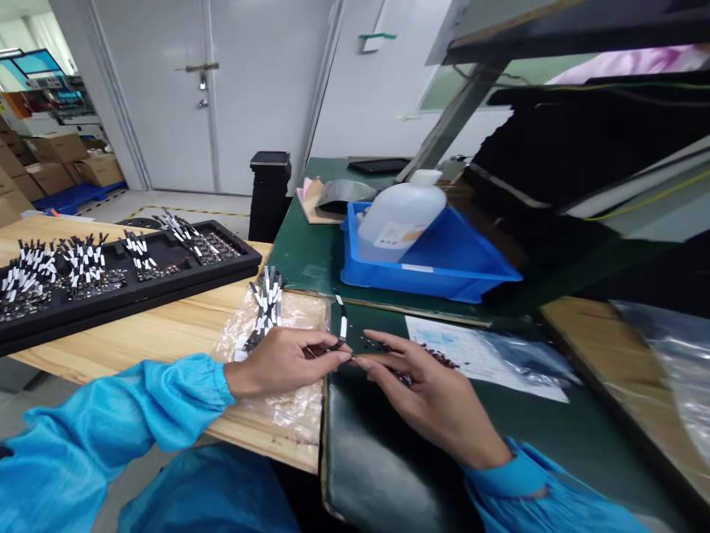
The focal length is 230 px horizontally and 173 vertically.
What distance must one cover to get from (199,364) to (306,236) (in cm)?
46.8

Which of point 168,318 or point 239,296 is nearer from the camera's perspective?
point 168,318

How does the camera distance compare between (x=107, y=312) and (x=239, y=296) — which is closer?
(x=107, y=312)

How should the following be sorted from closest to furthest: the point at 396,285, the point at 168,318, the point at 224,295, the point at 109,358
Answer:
1. the point at 109,358
2. the point at 168,318
3. the point at 224,295
4. the point at 396,285

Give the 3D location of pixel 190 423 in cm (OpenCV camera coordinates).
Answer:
(-13.8, 20.2, 18.9)

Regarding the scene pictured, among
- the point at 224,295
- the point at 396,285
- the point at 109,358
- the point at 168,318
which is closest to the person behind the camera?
the point at 109,358

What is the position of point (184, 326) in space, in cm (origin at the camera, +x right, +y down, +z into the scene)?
(-24.9, 13.6, 32.1)

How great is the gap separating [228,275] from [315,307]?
16.8 cm

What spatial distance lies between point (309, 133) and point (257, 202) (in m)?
1.23

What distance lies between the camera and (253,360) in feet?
0.85

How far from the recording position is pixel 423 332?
0.48m

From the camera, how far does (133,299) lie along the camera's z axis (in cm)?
27.2

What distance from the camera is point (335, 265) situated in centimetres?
53.6

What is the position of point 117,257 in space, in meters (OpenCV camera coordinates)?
(-0.437, -0.023, 0.324)

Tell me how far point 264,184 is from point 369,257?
0.78 m

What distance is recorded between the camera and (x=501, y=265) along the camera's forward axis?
1.702 feet

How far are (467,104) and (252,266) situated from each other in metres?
0.84

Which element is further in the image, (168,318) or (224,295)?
(224,295)

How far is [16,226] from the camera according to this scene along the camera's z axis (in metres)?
0.33

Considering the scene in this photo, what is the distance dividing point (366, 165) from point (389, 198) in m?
0.76

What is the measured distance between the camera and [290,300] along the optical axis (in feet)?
1.41

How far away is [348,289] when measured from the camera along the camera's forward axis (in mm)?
491

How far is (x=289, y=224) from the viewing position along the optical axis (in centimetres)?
65.4
